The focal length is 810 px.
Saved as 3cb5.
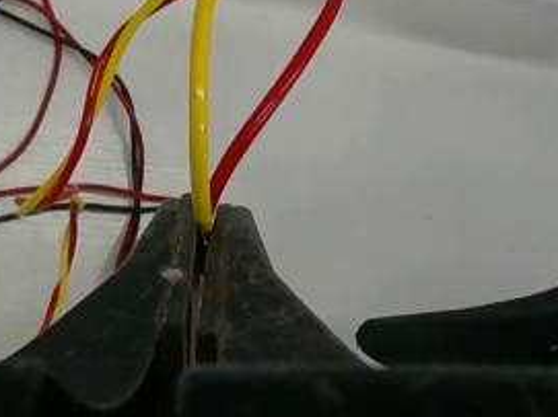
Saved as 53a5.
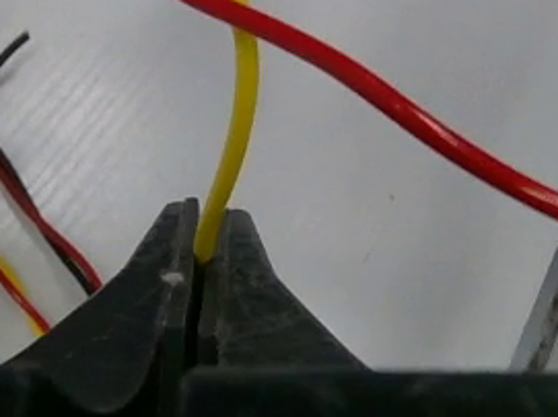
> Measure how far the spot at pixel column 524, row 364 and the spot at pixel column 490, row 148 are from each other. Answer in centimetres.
Approximately 10 centimetres
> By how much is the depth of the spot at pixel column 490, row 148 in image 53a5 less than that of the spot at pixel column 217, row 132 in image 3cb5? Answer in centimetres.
9 centimetres
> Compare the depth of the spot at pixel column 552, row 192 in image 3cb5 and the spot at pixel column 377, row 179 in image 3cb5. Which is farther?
The spot at pixel column 552, row 192 in image 3cb5
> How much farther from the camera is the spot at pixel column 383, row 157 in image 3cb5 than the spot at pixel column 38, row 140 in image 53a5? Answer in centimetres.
24 centimetres
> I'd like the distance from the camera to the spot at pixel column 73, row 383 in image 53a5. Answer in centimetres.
Approximately 7 centimetres
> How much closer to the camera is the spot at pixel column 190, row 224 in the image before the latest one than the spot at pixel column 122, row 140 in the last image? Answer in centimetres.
17 centimetres
